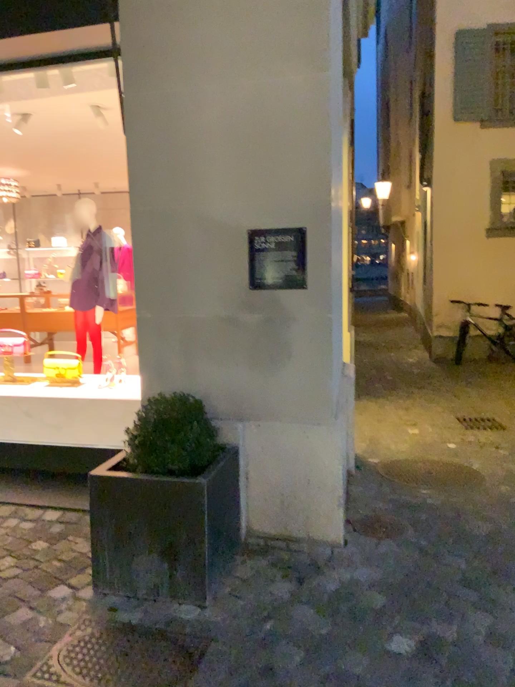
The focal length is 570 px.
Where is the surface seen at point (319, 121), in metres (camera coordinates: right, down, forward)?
(0.28, -0.95, 2.51)

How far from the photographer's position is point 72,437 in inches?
150

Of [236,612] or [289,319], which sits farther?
[289,319]

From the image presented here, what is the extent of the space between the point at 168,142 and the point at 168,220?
1.18 feet

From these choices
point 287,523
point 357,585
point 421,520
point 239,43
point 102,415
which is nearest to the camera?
point 357,585

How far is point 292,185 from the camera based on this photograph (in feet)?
8.45

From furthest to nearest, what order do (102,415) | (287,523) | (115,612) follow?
(102,415), (287,523), (115,612)

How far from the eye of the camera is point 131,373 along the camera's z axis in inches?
162

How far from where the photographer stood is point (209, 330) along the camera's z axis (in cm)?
278

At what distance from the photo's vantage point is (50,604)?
2234mm

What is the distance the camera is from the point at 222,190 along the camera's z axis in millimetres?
2664

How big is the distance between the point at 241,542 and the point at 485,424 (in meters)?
3.09

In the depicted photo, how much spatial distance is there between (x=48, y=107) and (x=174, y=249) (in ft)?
7.80

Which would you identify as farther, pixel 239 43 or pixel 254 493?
pixel 254 493

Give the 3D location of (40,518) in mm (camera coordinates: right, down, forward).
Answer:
(-1143, 962, 3010)

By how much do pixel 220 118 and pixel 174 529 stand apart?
5.92ft

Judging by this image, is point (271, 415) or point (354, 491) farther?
point (354, 491)

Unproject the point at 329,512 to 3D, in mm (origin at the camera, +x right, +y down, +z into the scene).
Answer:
(353, 847, 2730)

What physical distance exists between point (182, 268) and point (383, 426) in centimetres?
284

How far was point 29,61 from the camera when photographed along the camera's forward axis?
3.22 m

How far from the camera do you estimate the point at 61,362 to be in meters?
4.18

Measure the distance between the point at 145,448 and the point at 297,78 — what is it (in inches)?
68.3

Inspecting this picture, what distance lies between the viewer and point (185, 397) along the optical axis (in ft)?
8.56
